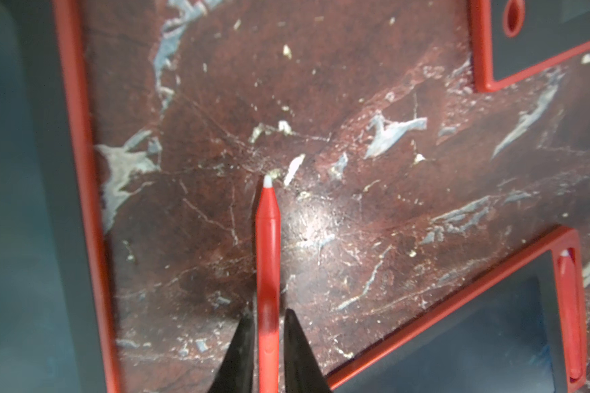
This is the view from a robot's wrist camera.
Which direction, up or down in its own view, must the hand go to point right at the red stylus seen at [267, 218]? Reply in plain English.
In the gripper's camera frame, the direction toward the red stylus seen at [267, 218] is up.

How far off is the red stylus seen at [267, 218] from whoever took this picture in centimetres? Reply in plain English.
The distance between the lens and the red stylus seen at [267, 218] is 8cm.

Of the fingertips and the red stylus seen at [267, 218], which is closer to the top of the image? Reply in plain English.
The red stylus seen at [267, 218] is closer to the top edge than the fingertips.

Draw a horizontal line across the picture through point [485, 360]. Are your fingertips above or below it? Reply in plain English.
In the picture, the fingertips are above point [485, 360].

